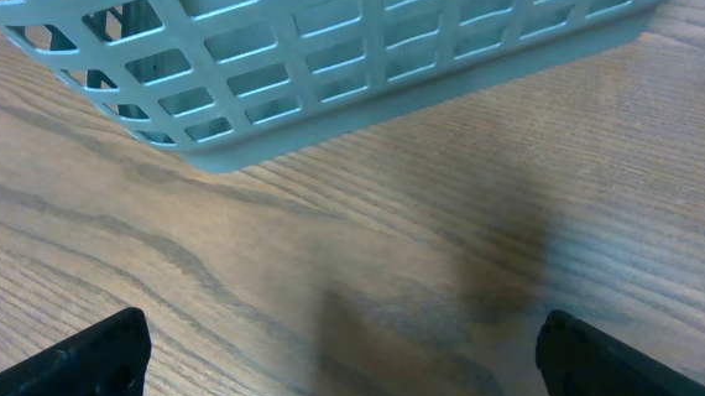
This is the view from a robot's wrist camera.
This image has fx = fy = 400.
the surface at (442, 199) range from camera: 21.7 cm
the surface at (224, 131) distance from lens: 20.3 cm
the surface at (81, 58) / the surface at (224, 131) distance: 7.3 cm
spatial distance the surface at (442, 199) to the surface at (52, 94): 30.7 cm
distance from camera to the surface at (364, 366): 18.3 cm
